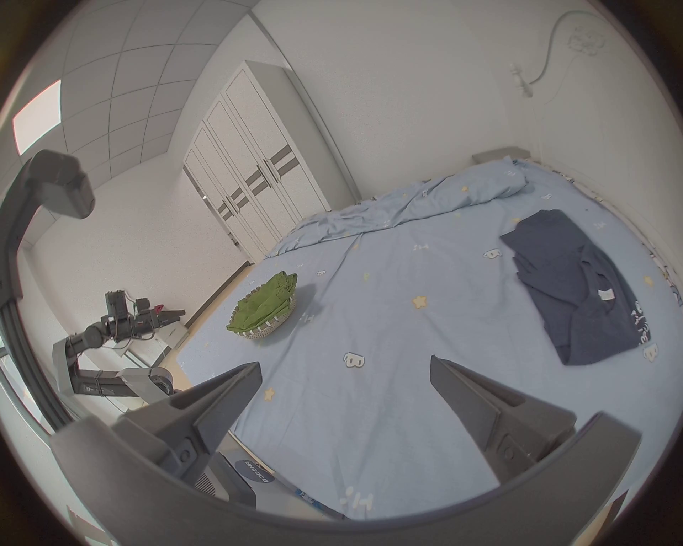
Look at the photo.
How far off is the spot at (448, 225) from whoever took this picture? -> Roughly 59.8 cm
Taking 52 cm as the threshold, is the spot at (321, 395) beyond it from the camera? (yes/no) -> No
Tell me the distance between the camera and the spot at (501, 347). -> Roughly 23.9 cm
